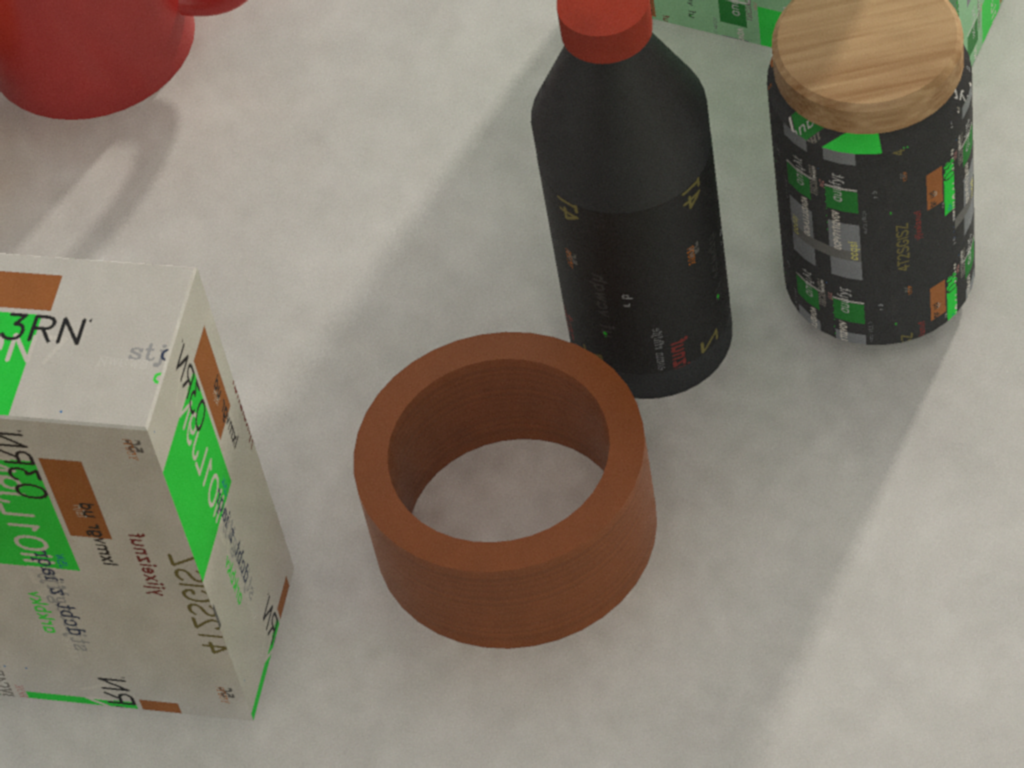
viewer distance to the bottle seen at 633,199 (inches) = 42
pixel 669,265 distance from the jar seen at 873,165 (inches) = 3
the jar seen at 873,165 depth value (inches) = 42
